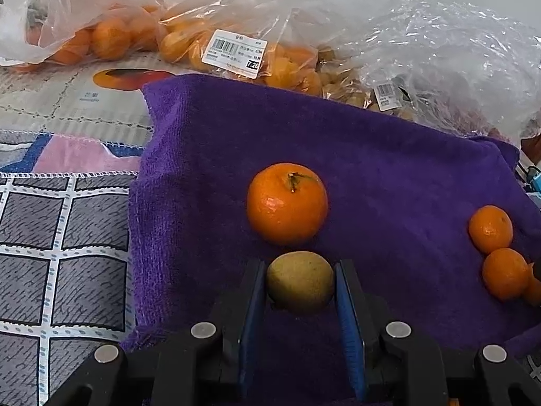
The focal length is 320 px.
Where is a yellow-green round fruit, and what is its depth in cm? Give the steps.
Pixel: (300, 278)
Endpoints: (300, 250), (300, 314)
Size in the image = 314 - 250 = 64 px
True size ≈ 2.3 cm
Depth = focal length · true size / size in the image = 320 · 2.3 / 64 = 11.5 cm
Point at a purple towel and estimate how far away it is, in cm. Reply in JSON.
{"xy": [404, 185], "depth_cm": 25.5}
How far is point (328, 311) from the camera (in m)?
0.151
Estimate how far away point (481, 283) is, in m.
0.204
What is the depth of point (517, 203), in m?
0.277
